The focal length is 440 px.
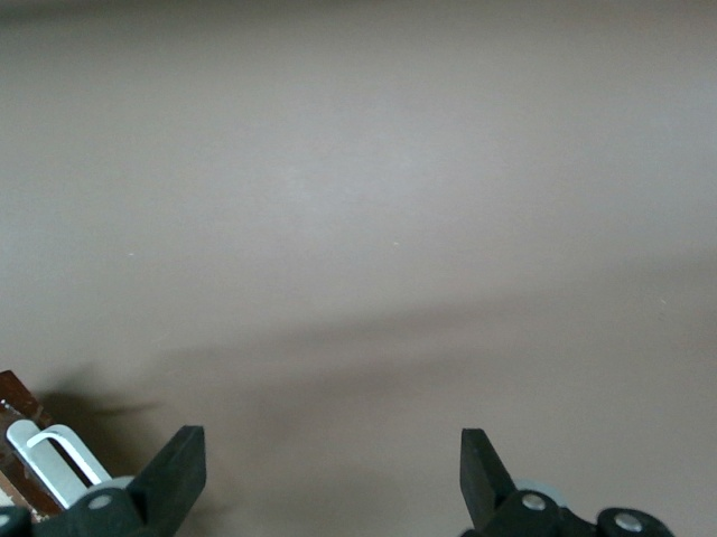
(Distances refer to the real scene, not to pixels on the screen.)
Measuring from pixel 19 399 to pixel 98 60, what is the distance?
1.281ft

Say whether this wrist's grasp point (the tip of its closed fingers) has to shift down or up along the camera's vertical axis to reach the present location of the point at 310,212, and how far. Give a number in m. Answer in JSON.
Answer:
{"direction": "up", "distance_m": 0.130}

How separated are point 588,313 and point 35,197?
0.712 m

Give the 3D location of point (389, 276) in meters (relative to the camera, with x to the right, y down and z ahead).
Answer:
(0.035, 0.003, 0.549)

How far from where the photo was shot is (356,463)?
1.909 feet

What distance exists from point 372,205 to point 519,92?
22.1 centimetres

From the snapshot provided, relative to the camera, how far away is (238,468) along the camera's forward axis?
584mm

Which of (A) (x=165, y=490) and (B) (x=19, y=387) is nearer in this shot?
(A) (x=165, y=490)

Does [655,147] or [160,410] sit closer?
[655,147]

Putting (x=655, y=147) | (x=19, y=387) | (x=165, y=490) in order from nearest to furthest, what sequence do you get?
(x=165, y=490), (x=19, y=387), (x=655, y=147)

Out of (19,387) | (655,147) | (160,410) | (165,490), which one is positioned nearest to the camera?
(165,490)

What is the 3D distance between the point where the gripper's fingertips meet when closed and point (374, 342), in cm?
39.9

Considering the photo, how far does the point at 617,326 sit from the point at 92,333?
0.679m

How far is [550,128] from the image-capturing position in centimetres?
52.4

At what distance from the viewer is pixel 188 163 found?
1.741 feet

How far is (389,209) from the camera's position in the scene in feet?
1.763

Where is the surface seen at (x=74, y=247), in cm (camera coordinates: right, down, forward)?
(-36.2, -3.4, 54.5)

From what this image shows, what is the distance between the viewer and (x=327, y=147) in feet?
1.731

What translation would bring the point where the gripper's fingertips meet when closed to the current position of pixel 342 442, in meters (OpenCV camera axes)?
(-0.014, 0.171, 0.415)

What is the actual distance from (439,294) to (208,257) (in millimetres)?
295

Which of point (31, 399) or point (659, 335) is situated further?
point (659, 335)

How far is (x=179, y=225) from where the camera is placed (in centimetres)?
54.1

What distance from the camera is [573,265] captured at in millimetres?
546

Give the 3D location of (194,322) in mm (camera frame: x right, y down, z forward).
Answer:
(-215, 62, 557)

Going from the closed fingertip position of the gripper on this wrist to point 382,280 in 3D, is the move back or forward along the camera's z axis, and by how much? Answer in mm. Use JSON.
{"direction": "forward", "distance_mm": 386}

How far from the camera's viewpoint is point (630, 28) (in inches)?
20.02

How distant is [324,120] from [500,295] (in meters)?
0.309
